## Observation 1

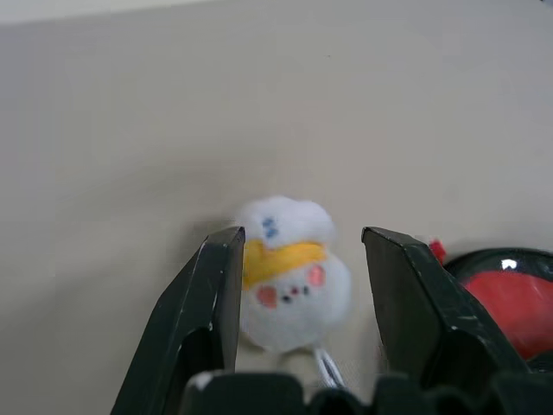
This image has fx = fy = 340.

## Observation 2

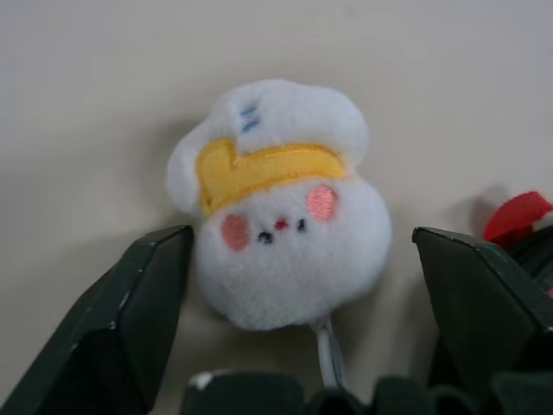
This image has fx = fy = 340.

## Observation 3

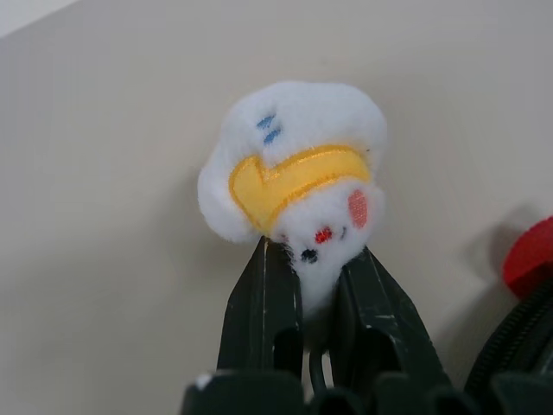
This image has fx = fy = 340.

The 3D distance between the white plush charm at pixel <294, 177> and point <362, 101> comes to 27 millimeters.
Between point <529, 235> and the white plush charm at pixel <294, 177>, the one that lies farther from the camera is point <529, 235>.
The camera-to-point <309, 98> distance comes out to 80 millimeters.
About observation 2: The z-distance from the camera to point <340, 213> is 89 millimeters.
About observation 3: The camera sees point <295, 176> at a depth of 74 millimeters.
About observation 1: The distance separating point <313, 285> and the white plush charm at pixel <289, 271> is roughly 13 millimeters.
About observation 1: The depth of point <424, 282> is 69 millimeters.
